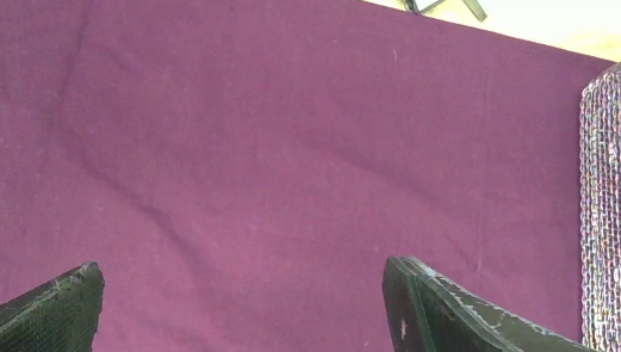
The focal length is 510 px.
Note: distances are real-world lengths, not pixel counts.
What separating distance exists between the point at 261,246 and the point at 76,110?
15.6 centimetres

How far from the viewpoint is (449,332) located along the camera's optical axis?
10.1cm

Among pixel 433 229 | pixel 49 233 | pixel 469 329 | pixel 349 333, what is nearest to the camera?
pixel 469 329

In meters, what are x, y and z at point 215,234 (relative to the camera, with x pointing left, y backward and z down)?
(0.065, -0.340, 0.039)

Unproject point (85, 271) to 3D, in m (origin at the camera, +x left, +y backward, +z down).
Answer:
(0.059, -0.129, 0.025)

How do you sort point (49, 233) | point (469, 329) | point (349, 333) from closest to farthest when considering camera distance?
point (469, 329) → point (49, 233) → point (349, 333)

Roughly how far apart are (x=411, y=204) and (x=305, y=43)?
0.468 ft

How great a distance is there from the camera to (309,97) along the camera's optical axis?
1.236ft

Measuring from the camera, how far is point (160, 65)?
35.8 centimetres

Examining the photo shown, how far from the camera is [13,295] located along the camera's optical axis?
0.30 metres

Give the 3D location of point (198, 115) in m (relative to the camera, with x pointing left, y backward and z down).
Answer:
(0.079, -0.356, -0.043)

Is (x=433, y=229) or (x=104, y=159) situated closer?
(x=104, y=159)

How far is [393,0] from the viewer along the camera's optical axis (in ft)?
1.35

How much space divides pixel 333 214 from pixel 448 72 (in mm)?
148

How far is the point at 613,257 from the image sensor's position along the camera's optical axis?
358 millimetres

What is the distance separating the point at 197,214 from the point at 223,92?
0.293 feet

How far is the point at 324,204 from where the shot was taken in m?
0.36

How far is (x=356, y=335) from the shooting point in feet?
1.14

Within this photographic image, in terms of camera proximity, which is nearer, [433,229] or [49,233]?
[49,233]

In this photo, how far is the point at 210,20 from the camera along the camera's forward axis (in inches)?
14.71

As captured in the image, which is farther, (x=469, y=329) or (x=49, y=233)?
(x=49, y=233)

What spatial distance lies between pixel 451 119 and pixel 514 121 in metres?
0.05

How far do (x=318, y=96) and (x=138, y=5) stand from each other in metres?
0.15
